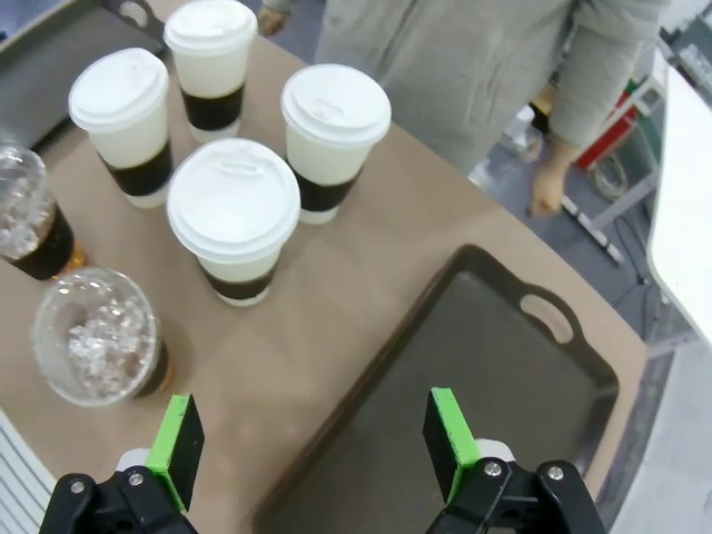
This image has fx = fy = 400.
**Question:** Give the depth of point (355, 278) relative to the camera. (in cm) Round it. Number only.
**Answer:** 43

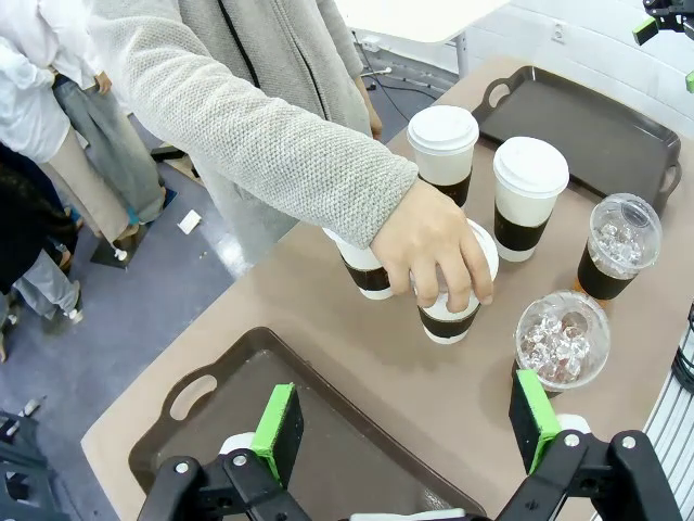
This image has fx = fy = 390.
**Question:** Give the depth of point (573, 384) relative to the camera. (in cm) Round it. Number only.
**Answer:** 29

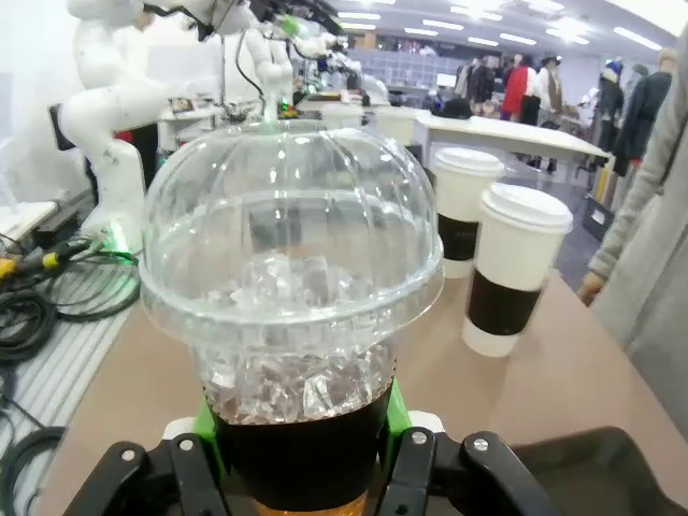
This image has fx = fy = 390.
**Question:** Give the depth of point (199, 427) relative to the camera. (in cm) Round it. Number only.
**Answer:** 11

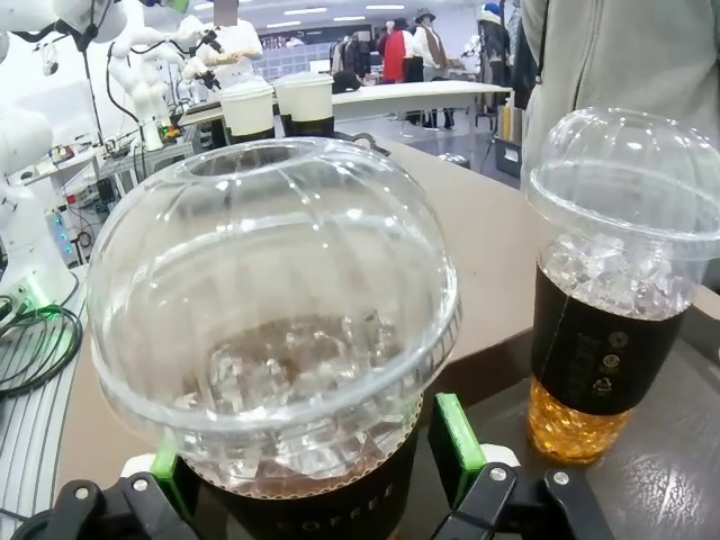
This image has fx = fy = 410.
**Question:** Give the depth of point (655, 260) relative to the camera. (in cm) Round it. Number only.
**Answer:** 11

